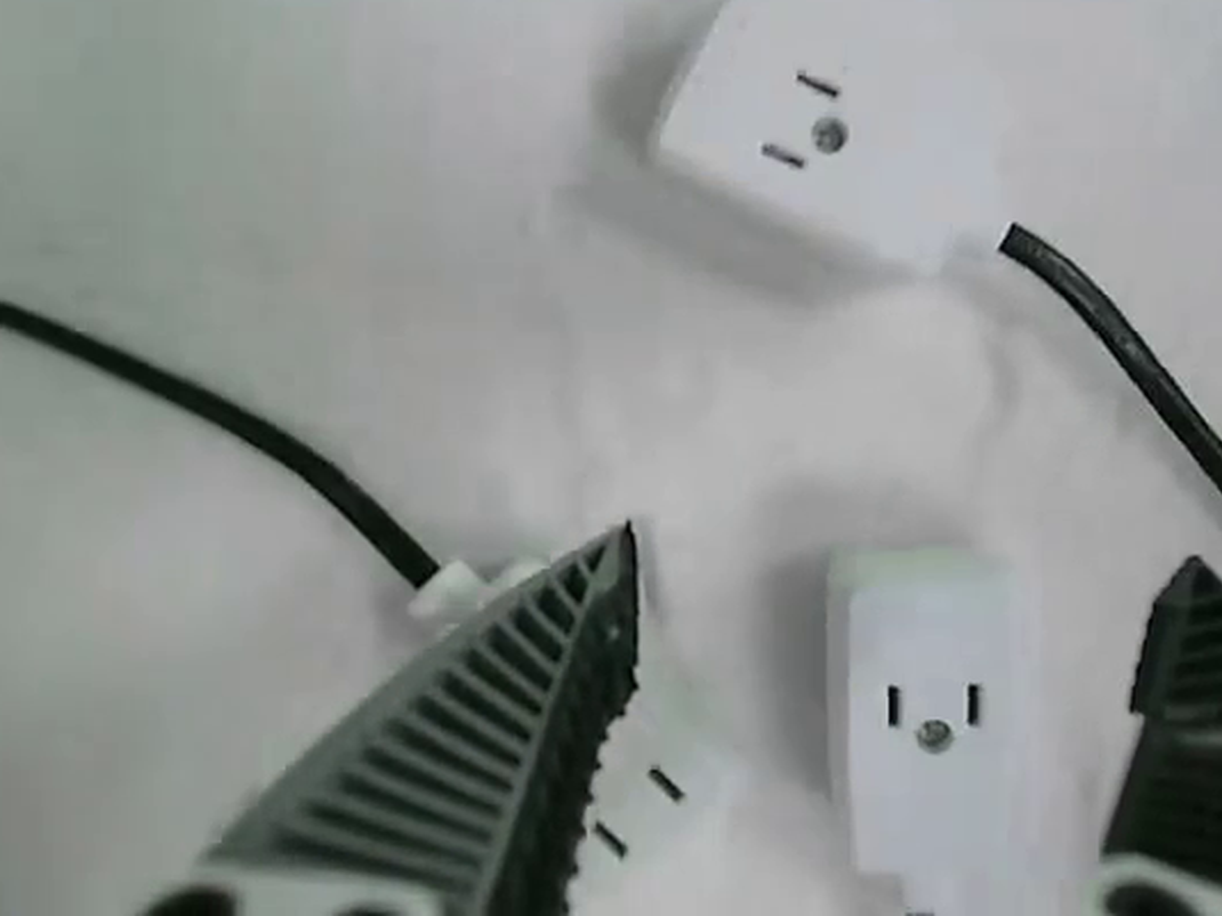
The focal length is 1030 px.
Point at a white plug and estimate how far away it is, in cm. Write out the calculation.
Position in the image: (917, 617)
Edge pixels: (830, 733), (1010, 729)
Apparent span = √((1010 − 830)² + (733 − 729)²) = 180 px
Actual span ≈ 2.7 cm
Depth = focal length × actual span / apparent span = 1030 × 2.7 / 180 = 15.4 cm
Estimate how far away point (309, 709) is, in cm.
17.5
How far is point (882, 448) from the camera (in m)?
0.18
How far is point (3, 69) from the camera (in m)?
0.18
